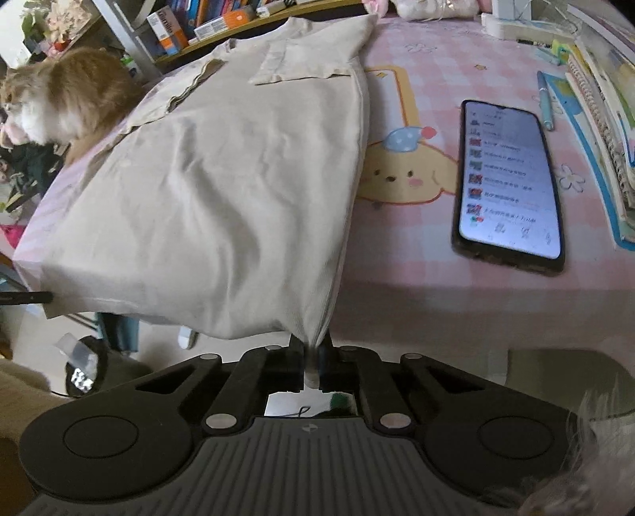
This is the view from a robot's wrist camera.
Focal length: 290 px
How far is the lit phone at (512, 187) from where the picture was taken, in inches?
6.2 in
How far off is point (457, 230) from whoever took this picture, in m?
0.156 m
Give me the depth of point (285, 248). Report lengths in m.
0.162 m
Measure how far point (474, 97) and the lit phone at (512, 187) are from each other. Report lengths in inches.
5.1 in
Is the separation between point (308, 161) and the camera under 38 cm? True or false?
true
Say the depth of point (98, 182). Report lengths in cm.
36.3 cm
